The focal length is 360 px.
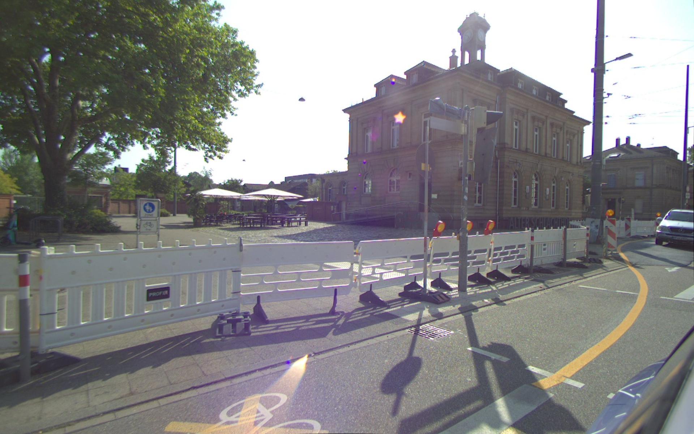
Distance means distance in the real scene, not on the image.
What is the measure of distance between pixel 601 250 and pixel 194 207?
86.1 ft

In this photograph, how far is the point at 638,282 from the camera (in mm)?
7886

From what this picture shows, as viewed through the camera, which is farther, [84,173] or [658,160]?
[658,160]

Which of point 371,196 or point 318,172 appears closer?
point 371,196

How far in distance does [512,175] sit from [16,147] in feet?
118

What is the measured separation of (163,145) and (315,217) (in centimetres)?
1680

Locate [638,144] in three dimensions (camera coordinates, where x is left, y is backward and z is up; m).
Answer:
(-47.79, -57.81, 10.61)

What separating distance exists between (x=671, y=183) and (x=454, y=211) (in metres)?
51.5

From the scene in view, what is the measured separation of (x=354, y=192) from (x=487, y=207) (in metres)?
11.7

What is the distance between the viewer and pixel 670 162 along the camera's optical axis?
52.8m

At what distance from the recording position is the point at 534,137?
29.2m

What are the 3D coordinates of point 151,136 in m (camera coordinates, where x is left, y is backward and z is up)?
(15.09, -28.34, 5.77)

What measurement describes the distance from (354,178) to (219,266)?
28.5 metres

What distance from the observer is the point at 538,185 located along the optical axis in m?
30.6

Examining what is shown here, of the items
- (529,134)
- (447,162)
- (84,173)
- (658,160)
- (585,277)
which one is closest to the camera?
(585,277)

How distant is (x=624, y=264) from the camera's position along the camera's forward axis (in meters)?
10.7

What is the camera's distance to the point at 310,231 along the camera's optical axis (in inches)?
902

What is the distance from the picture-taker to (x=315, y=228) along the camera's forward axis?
25477mm

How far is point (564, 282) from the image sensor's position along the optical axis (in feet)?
26.2

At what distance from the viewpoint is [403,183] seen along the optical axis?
27.7 metres

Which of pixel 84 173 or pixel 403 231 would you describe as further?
pixel 84 173

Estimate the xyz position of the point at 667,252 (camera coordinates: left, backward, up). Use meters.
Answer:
(-12.42, -13.74, -1.45)

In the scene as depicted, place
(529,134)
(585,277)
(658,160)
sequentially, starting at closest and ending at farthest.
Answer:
(585,277)
(529,134)
(658,160)
